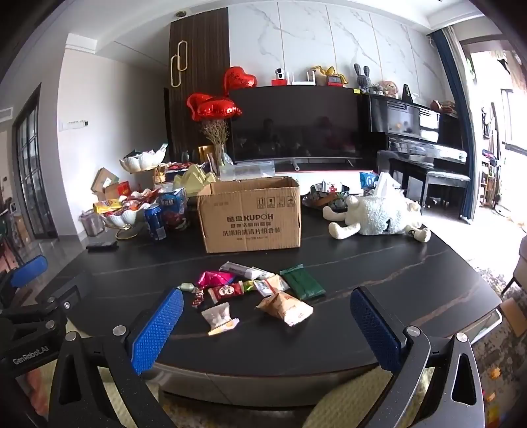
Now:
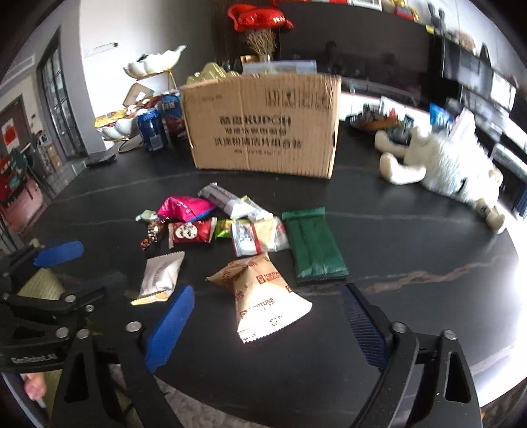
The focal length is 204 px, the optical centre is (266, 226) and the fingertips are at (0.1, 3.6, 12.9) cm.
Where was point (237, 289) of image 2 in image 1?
[276, 305]
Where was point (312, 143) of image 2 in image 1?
[286, 228]
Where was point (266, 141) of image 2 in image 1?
[258, 230]
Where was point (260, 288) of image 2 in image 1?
[287, 301]
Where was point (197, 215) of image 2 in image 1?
[228, 280]
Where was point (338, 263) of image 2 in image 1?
[319, 288]
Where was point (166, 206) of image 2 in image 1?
[203, 278]
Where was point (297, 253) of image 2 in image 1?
[295, 288]
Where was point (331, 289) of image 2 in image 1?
[319, 301]
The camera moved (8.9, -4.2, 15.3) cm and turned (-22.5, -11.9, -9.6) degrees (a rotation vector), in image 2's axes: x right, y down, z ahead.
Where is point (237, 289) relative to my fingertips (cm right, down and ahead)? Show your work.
Same point in image 1: (276, 305)
Lens distortion: small
Without the rotation = (276, 305) rotated by (22.5, 11.9, 9.6) degrees = (311, 226)
Disparity in x = 311 - 237 = 74 px
Pixels from centre = 311 - 266 = 45 px
Depth = (focal length · move right - pixels from centre · move ahead) / disparity = (204 · 8.9 - 45 · 15.3) / 74 = (1815.6 - 688.5) / 74 = 1127.1 / 74 = 15.2 cm
Right of the camera ≈ -2.3 cm
Down from the camera ≈ 4.9 cm
Offset = (right, down, depth) - fingertips = (-2.3, 4.9, 15.2) - (0.1, 3.6, 12.9) = (-2.4, 1.3, 2.3) cm
Between the fingers? no
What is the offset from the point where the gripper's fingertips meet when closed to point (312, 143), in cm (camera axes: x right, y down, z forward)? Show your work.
Same point in image 1: (286, 228)
Lens distortion: too large to triangulate
Depth ≈ 25.8 cm
Right of the camera ≈ 6.2 cm
Down from the camera ≈ -11.5 cm
Offset = (right, down, depth) - fingertips = (6.2, -11.5, 25.8) - (0.1, 3.6, 12.9) = (6.1, -15.1, 12.9) cm
Between the fingers? no
